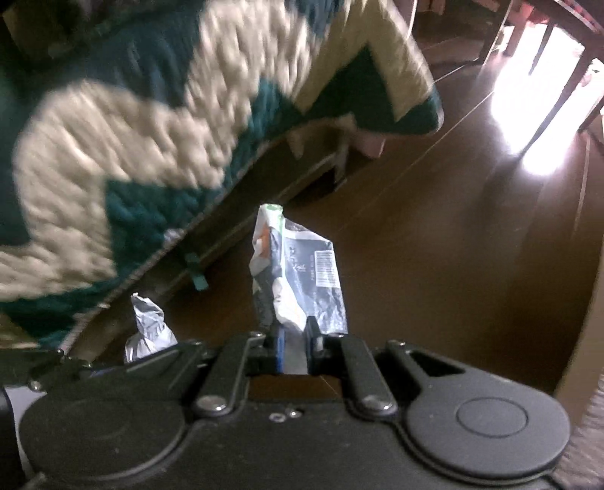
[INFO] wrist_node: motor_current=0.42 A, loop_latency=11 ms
How far is the spot at pixel (249,35) located from the dark brown wooden floor at (434,241) (centimeters)? Number only. Answer: 42.8
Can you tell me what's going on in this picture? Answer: A black gripper is at a crumpled packet above a dark wooden floor, beside a green and cream quilt that hangs over the edge of a piece of furniture.
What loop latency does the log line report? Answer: 11 ms
How far from the camera would you say the spot at pixel (190,294) is (centimeters)? Number only. Answer: 43.6
Between the spot at pixel (117,147) and the spot at pixel (299,197), what's closest to the camera? Answer: spot at pixel (117,147)
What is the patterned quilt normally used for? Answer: Keeping warm in bed
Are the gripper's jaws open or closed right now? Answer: Mostly closed, with a narrow gap
Please tell me whether the spot at pixel (255,148) or the dark brown wooden floor at (434,241) is farther from the camera. Answer: dark brown wooden floor at (434,241)
